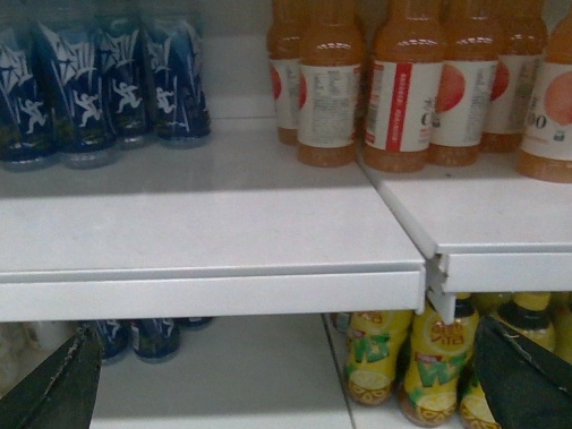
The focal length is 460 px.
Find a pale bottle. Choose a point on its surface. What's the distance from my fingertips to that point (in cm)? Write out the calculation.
Where the fingertips would meet: pixel (282, 347), depth ≈ 10.0 cm
Pale bottle: pixel (410, 45), depth ≈ 40.8 cm
Forward = object depth - fingertip depth = 40.8 - 10.0 = 30.8 cm
Right of the fingertips ≈ 14.3 cm
Down from the fingertips ≈ -20.3 cm
Total distance = sqrt(forward^2 + right^2 + down^2) = sqrt(30.8^2 + 14.3^2 + (-20.3)^2) = 39.6 cm
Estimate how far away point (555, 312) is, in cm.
48.5
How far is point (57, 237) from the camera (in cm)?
38.2
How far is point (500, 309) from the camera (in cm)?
47.3
